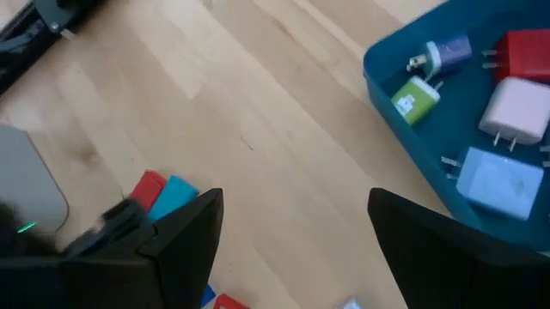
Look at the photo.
Q: How far would the fingers have to move in a straight line to touch the green charger at pixel (417,97) in inches?
A: 7.7 inches
Q: Lateral offset, tool tip to the teal tray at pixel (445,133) in inches?
A: right: 6.1 inches
Q: The teal tray: still ahead of the fingertips after they advance 9 inches in the direction they face?
A: nope
